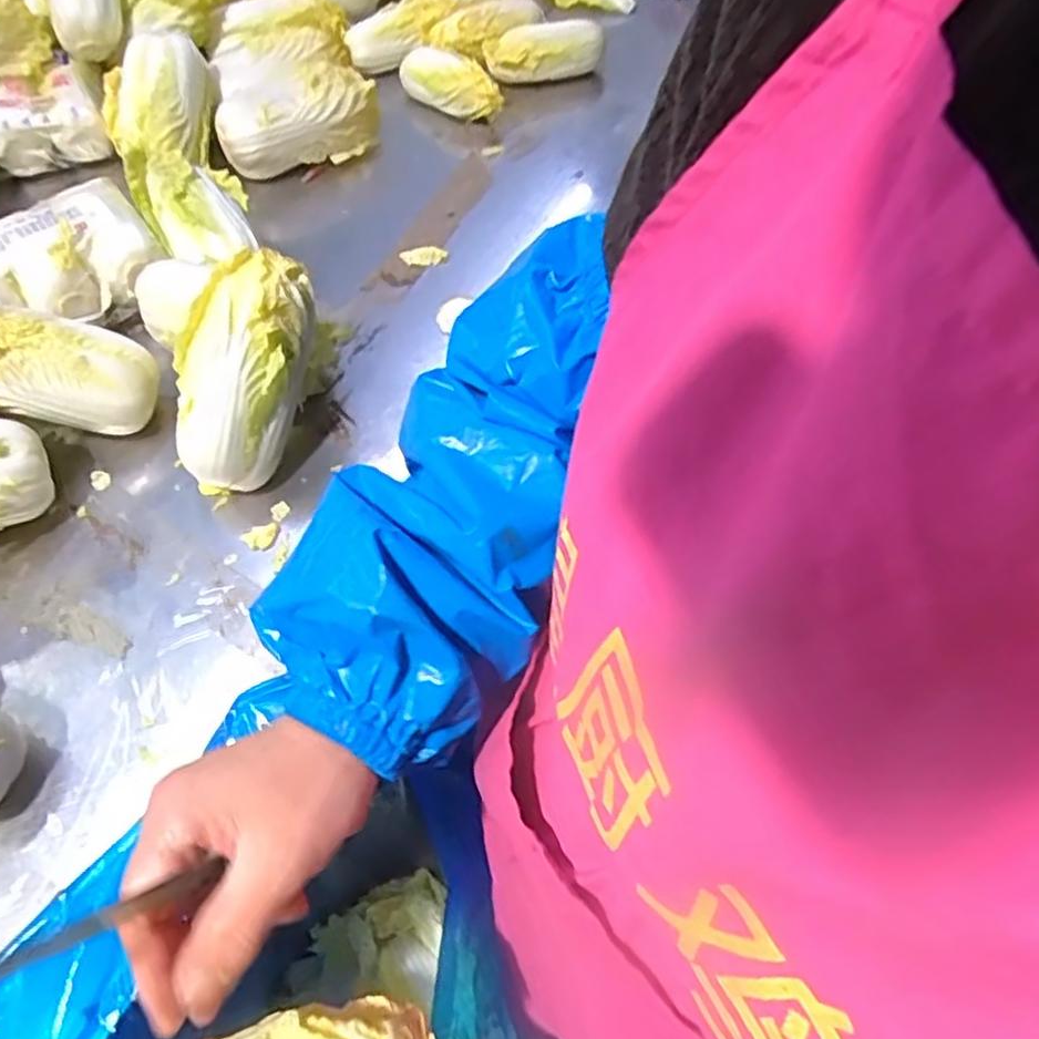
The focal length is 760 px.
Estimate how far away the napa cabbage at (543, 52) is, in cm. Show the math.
Edge pixels: (484, 60), (604, 45)
True size ≈ 12.8 cm
Apparent size = √((604 - 484)² + (60 - 45)²) = 121 px
Depth = focal length × true size / apparent size = 760 × 12.8 / 121 = 80.4 cm
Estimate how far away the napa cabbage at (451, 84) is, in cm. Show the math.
Edge pixels: (401, 62), (501, 106)
True size ≈ 11.3 cm
Apparent size = √((501 - 401)² + (106 - 62)²) = 109 px
Depth = focal length × true size / apparent size = 760 × 11.3 / 109 = 78.8 cm
